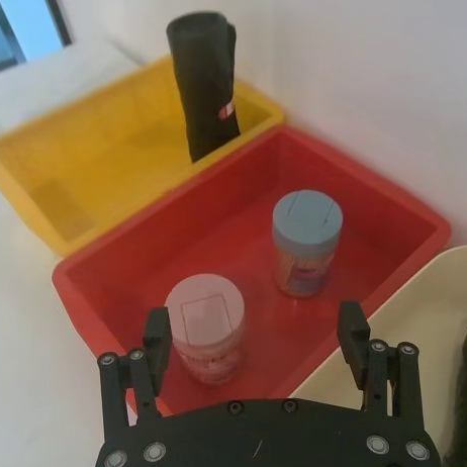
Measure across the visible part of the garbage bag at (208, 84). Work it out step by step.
Physical span ≈ 4.5 cm
Edges: (178, 90), (233, 80)
Span in the image = √((233 − 178)² + (90 − 80)²) = 56 px
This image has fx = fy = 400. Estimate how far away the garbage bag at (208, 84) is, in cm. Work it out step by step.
Depth = focal length × physical span / span in the image = 400 × 4.5 / 56 = 32.1 cm
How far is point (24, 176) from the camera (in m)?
0.406
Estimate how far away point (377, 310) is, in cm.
23.8
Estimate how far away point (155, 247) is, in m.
0.330
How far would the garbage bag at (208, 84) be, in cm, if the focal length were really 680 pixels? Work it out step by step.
Depth = focal length × physical span / span in the image = 680 × 4.5 / 56 = 54.6 cm
